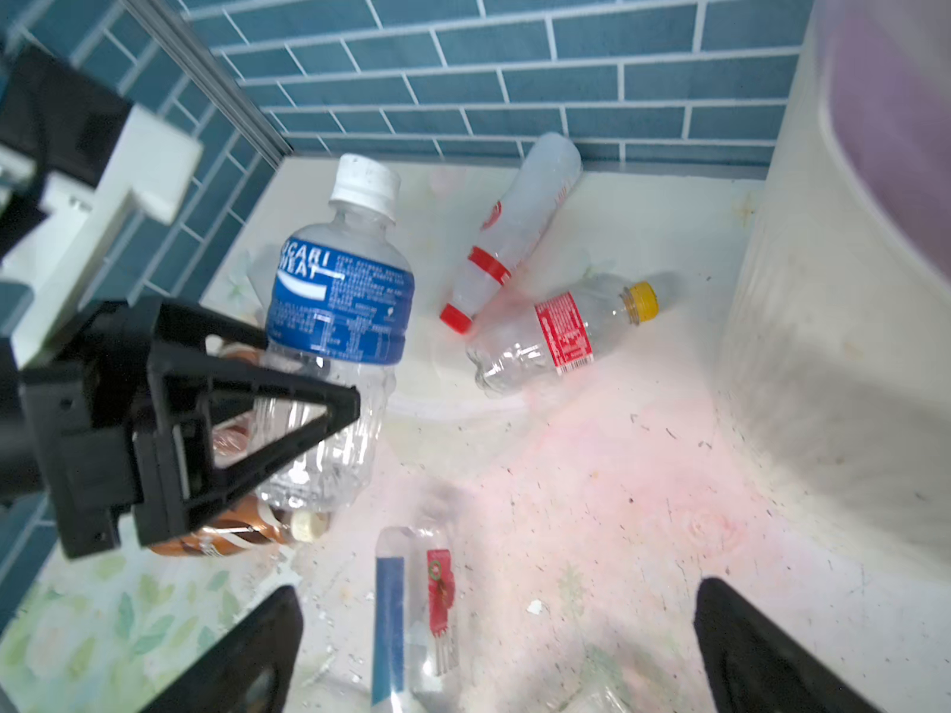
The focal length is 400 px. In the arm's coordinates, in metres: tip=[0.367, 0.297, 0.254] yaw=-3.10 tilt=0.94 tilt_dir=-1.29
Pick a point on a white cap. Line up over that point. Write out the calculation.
White cap: at (365, 188)
Where the gripper would land: (589, 581)
Gap right in the image: about -0.074 m
Gap up in the image: about 0.169 m
Image right, in the arm's axes = (cos(yaw), sin(yaw)) = (cos(-3.10), sin(-3.10)) = (-0.999, -0.042)
Image up, in the arm's axes = (-sin(yaw), cos(yaw)) = (0.042, -0.999)
Move = gap right * image right + gap up * image up = -0.074 * (-0.999, -0.042) + 0.169 * (0.042, -0.999) = (0.081, -0.166) m
New position = tip + move = (0.367, 0.297) + (0.081, -0.166) = (0.448, 0.131) m
Length of the move = sqrt(0.081^2 + (-0.166)^2) = 0.185 m
Already lined up (within 0.02 m)? 0.185 >= 0.02, so no
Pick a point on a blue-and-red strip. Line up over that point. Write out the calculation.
Blue-and-red strip: at (408, 592)
Where the gripper would land: (589, 581)
Gap right in the image: about -0.135 m
Gap up in the image: about -0.009 m
Image right, in the arm's axes = (cos(yaw), sin(yaw)) = (cos(-3.10), sin(-3.10)) = (-0.999, -0.042)
Image up, in the arm's axes = (-sin(yaw), cos(yaw)) = (0.042, -0.999)
Move = gap right * image right + gap up * image up = -0.135 * (-0.999, -0.042) + (-0.009) * (0.042, -0.999) = (0.134, 0.015) m
New position = tip + move = (0.367, 0.297) + (0.134, 0.015) = (0.501, 0.312) m
Length of the move = sqrt(0.134^2 + 0.015^2) = 0.135 m
Already lined up (within 0.02 m)? 0.135 >= 0.02, so no
